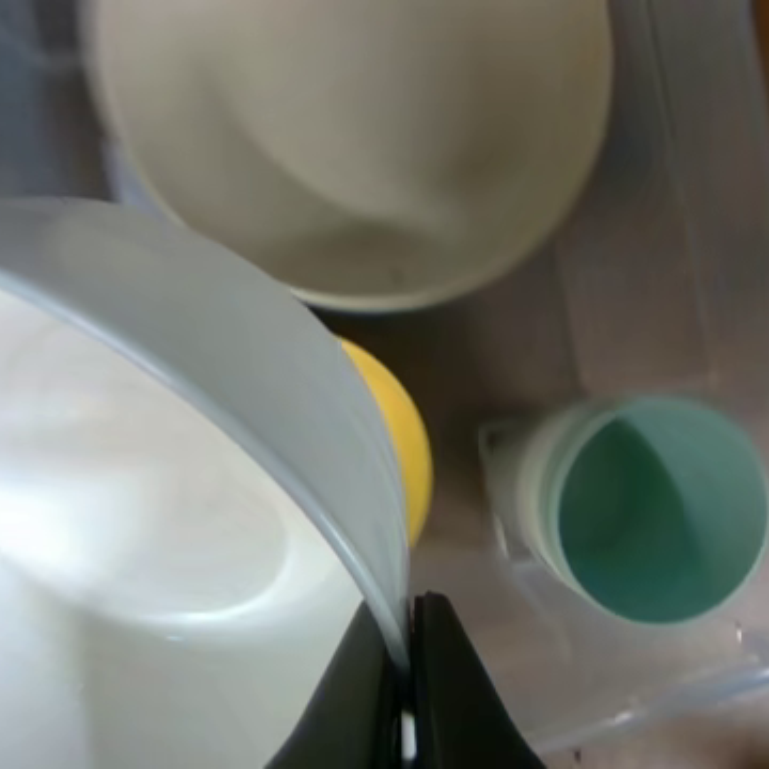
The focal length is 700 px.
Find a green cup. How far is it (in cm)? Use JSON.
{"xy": [631, 492], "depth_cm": 31.7}
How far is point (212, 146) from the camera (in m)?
0.296
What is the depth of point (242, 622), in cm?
14.7
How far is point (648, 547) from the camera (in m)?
0.285
